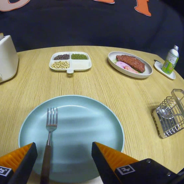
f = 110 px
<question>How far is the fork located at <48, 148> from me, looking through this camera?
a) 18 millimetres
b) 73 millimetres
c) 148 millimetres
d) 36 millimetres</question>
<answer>c</answer>
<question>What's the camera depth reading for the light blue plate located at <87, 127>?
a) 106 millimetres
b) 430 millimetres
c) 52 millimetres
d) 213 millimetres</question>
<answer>d</answer>
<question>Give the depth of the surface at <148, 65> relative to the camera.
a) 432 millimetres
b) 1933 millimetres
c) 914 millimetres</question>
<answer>a</answer>
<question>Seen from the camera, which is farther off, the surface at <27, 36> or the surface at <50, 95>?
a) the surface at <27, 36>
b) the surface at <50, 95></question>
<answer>a</answer>
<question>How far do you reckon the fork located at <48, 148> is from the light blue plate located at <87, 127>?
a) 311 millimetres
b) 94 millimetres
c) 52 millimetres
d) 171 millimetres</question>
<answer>b</answer>
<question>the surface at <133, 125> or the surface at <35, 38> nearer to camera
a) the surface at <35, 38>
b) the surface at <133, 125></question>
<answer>b</answer>
